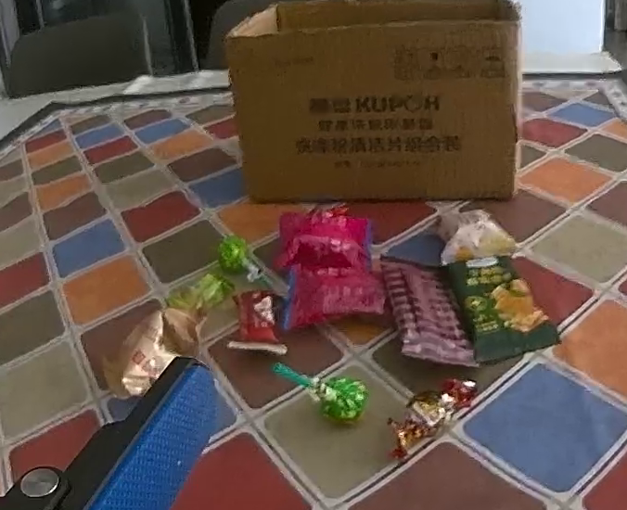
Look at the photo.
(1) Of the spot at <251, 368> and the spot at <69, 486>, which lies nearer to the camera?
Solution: The spot at <69, 486> is nearer the lens.
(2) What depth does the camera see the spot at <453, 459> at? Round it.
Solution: Depth: 26 centimetres.
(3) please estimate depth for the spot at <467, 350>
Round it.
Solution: Somewhere near 31 centimetres.
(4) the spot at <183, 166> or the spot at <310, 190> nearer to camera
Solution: Should be the spot at <310, 190>.
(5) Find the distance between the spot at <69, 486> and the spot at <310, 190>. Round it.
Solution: Looks like 42 centimetres.
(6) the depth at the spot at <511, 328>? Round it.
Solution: About 32 centimetres from the camera.
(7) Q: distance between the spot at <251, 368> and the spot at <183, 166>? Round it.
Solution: About 33 centimetres apart.
